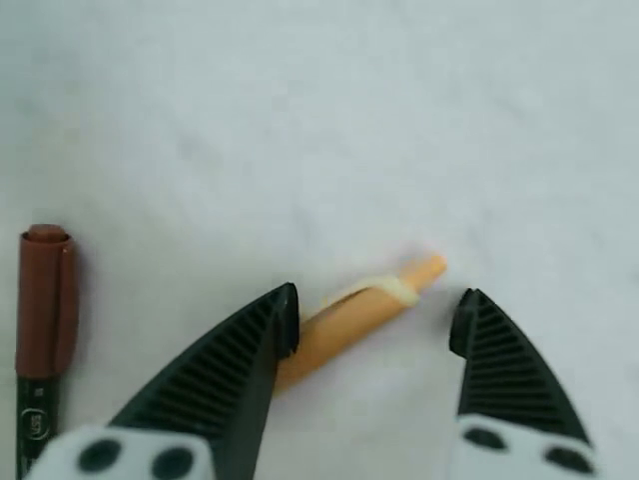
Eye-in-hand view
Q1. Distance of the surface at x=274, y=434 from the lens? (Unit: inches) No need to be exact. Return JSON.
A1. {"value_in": 6}

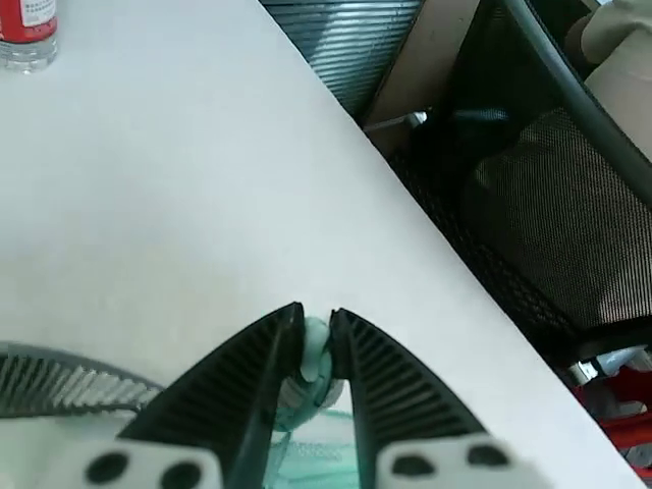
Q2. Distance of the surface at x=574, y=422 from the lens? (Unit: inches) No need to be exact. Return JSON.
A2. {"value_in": 18}

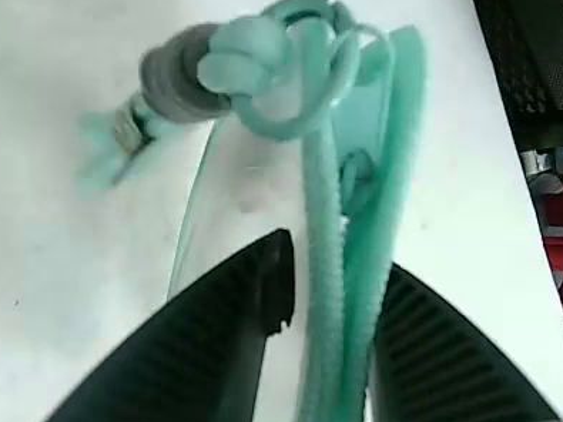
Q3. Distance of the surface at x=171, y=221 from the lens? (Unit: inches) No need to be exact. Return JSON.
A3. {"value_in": 14}

